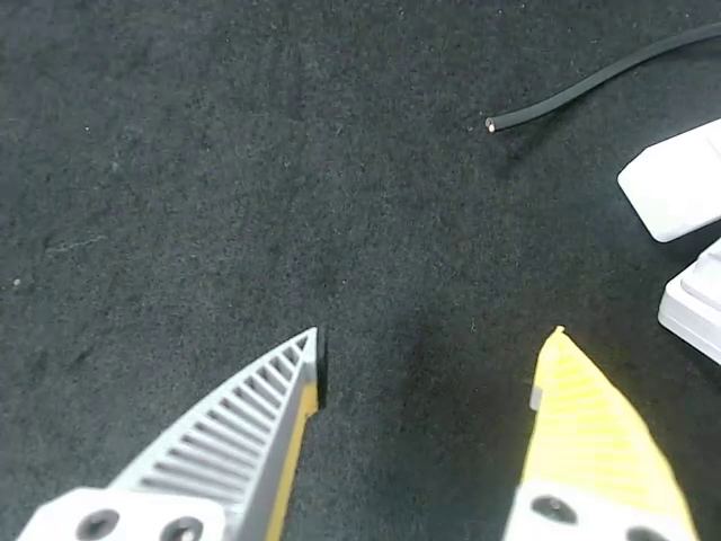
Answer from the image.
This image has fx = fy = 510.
Prompt: How far away does pixel (463, 287) sit from the point where this was shot? Tell me briefly.
Response: The camera is 166 mm from pixel (463, 287).

Prompt: How far away does pixel (114, 263) sit from the point where this was shot? Tell me briefly.
Response: The camera is 169 mm from pixel (114, 263).

Prompt: How far away does pixel (503, 115) sit from the point where this was shot? Tell me briefly.
Response: The camera is 172 mm from pixel (503, 115).

Prompt: How far away does pixel (714, 29) sit from the point where this was shot? Tell me briefly.
Response: The camera is 187 mm from pixel (714, 29).

Prompt: How far away does pixel (157, 321) sit from the point where this was shot? Tell me briefly.
Response: The camera is 164 mm from pixel (157, 321).

